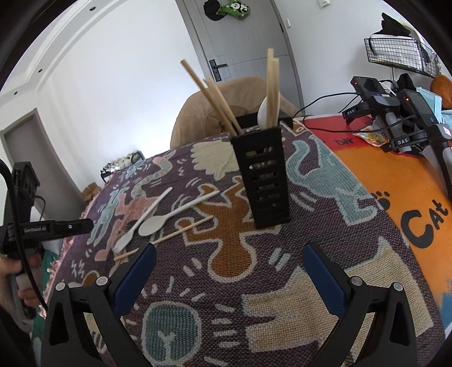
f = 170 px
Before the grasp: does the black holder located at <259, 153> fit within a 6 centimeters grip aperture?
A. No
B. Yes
B. Yes
